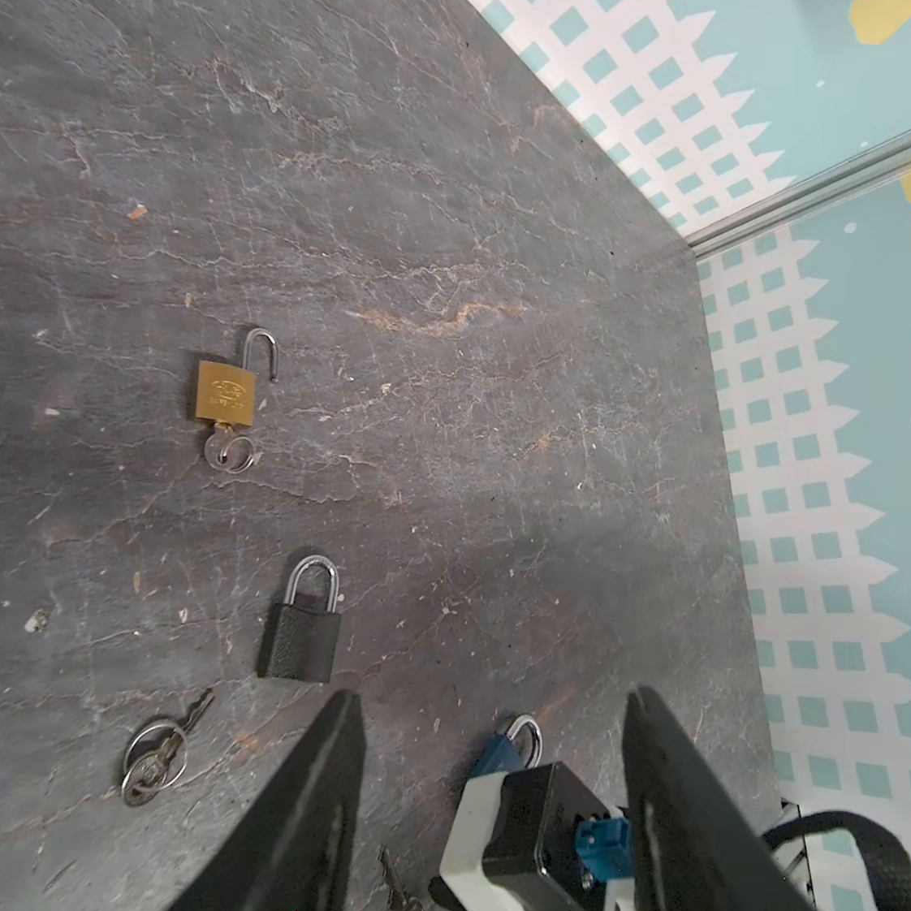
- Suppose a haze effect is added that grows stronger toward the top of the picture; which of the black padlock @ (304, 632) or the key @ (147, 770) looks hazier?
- the black padlock
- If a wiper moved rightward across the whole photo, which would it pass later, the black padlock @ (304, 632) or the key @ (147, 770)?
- the black padlock
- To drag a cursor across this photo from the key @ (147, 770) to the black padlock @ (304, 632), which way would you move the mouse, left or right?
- right
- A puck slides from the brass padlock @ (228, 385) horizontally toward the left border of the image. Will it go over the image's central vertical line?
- no
